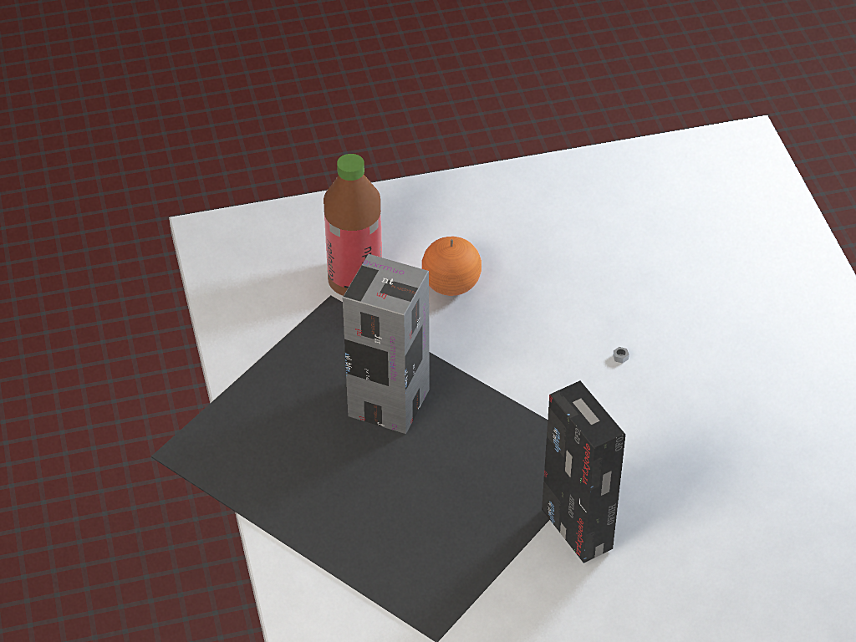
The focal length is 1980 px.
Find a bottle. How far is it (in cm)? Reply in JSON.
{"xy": [350, 222], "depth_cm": 222.1}
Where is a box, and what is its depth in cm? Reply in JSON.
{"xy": [582, 471], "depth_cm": 195.9}
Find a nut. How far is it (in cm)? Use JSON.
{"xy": [623, 352], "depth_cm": 224.6}
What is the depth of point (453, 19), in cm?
384.6
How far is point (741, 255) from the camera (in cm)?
235.7
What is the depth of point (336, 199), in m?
2.216
